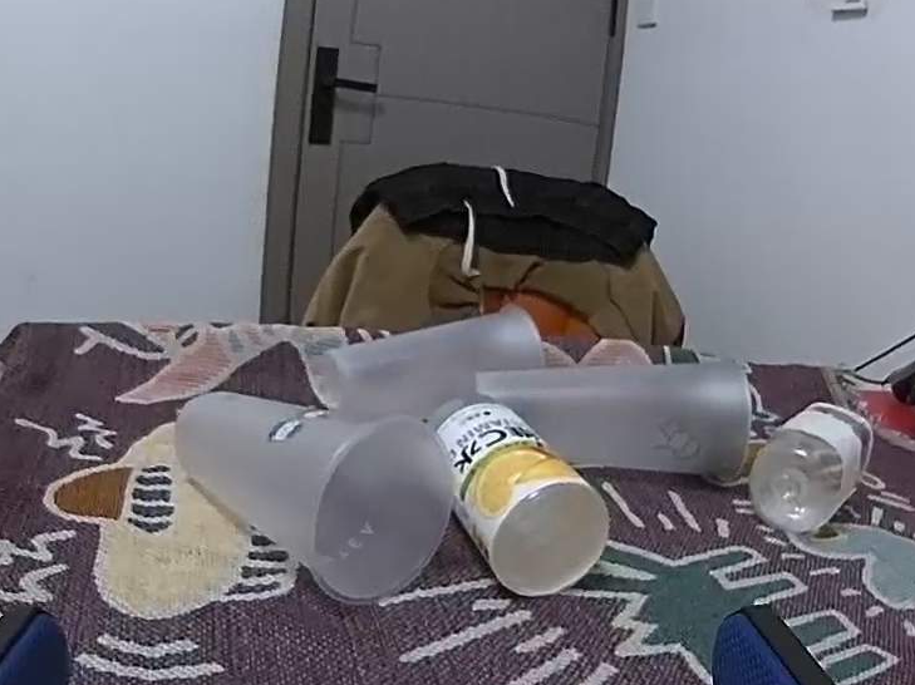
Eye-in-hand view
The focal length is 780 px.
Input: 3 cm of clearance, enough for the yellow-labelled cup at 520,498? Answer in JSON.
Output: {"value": false}
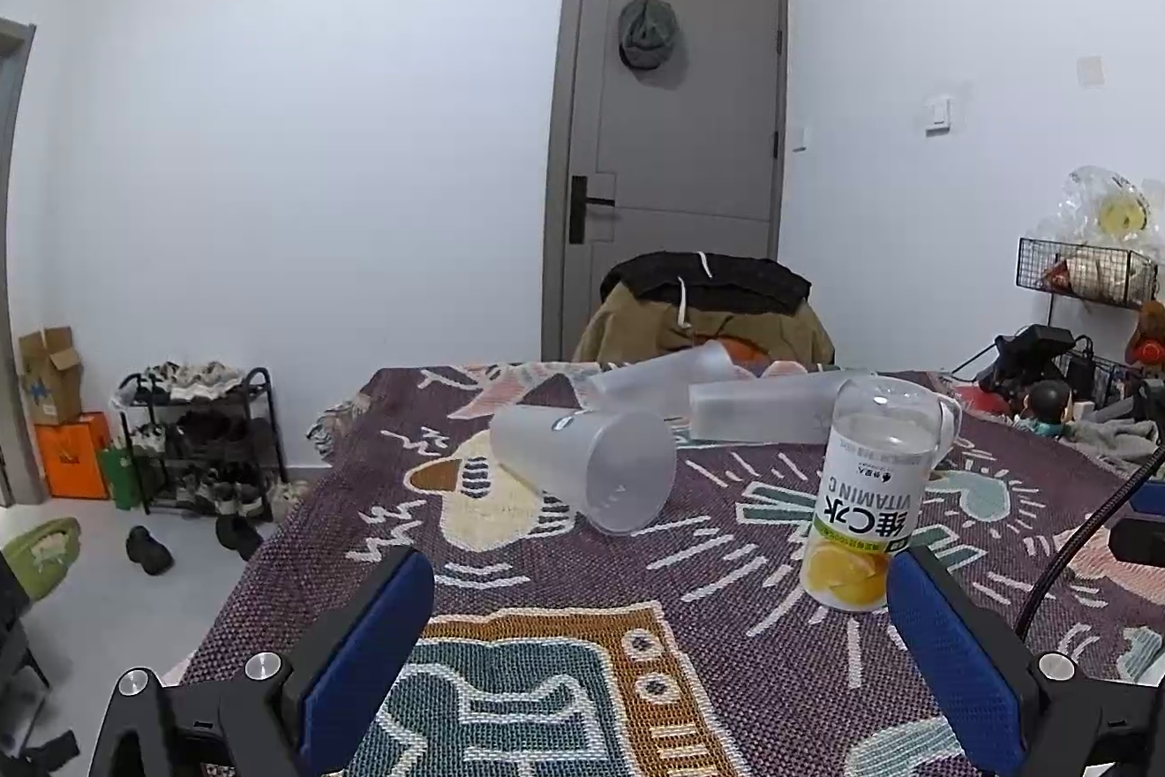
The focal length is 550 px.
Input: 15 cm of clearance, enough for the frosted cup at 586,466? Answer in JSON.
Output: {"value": true}
